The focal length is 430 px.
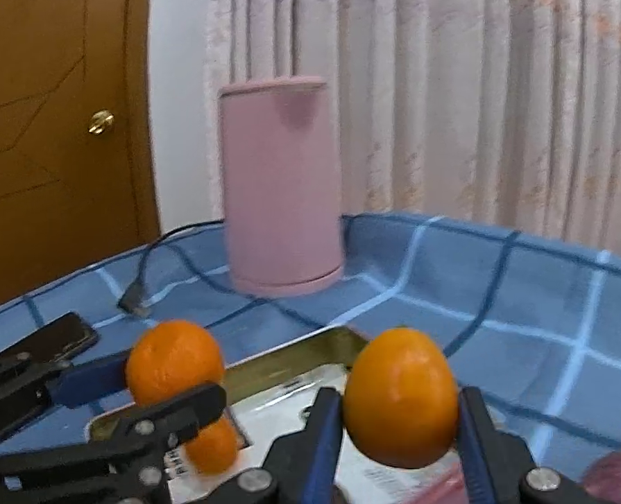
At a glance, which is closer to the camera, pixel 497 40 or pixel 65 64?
pixel 65 64

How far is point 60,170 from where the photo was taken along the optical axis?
983 millimetres

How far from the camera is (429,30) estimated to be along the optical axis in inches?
43.73

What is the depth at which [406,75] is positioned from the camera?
112.5 cm

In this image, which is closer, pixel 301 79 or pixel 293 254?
pixel 301 79

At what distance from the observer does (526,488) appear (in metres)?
0.061

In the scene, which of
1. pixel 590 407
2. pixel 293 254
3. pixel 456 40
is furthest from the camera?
pixel 456 40

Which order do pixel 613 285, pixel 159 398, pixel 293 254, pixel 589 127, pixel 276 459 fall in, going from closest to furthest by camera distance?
pixel 276 459
pixel 159 398
pixel 613 285
pixel 293 254
pixel 589 127

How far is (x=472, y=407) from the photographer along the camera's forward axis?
9.2 centimetres

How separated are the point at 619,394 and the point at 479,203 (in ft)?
3.825

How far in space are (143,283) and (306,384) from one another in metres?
0.263

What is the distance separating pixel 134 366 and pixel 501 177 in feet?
4.693

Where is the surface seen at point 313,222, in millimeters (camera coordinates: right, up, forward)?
(3, 31, 451)

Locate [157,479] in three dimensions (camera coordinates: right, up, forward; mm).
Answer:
(-47, -62, 103)

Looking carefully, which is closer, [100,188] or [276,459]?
[276,459]

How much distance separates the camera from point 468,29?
3.623ft

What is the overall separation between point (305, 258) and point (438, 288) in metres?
0.145

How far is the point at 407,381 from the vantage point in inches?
3.96

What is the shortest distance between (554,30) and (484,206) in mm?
706

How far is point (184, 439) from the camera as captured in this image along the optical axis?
0.143m

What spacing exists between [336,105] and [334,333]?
0.899 metres

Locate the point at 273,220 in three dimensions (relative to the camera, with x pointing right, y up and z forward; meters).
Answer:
(-0.038, 0.032, 0.439)

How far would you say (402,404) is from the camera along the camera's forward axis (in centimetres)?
9.8
